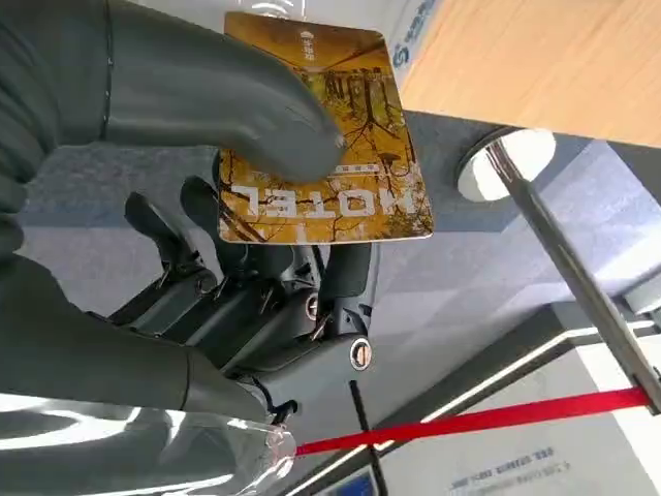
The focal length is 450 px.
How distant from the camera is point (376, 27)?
0.20 meters

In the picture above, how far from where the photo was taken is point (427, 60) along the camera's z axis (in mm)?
231

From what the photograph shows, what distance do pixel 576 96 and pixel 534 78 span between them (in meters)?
0.04

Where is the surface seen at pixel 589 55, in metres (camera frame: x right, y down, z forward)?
(0.148, -0.110, 0.255)

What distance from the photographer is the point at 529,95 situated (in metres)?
0.27

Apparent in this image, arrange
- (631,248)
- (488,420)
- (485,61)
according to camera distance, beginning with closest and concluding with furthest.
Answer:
(485,61) → (488,420) → (631,248)

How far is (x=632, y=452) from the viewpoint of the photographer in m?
1.64

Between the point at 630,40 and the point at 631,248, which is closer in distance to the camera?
the point at 630,40

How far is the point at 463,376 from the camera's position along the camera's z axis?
7.133 ft

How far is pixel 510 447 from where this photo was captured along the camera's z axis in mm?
1967

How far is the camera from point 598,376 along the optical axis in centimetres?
175.0

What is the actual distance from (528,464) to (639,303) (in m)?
0.96

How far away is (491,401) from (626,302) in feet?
2.88

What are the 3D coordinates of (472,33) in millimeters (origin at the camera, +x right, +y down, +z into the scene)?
(71, -108, 224)

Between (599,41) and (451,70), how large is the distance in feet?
0.28

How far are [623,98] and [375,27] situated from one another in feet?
0.66

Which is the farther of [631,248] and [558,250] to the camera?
[631,248]

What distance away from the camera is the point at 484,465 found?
204.2 centimetres

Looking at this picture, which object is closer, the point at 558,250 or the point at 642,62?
the point at 642,62

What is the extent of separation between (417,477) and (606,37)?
2440 mm

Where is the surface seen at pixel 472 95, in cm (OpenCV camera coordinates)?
(8.2, -8.8, 25.9)

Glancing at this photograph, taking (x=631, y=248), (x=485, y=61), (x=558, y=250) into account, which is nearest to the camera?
(x=485, y=61)

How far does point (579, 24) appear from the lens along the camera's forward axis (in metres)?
0.23
